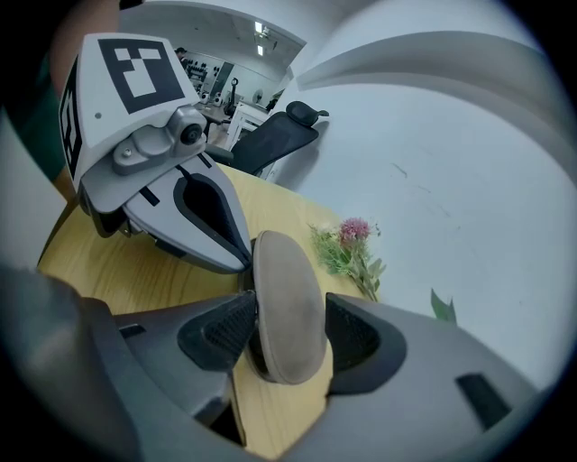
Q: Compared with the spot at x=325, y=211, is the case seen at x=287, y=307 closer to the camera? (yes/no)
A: yes
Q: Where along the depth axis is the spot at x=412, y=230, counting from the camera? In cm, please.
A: ~27.6 centimetres
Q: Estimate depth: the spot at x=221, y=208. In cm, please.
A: ~11.3 centimetres
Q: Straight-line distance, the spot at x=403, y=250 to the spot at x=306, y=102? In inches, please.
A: ~61.9 inches
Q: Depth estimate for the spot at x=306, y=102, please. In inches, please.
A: ~42.9 inches
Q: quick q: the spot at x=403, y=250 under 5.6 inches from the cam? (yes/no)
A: no
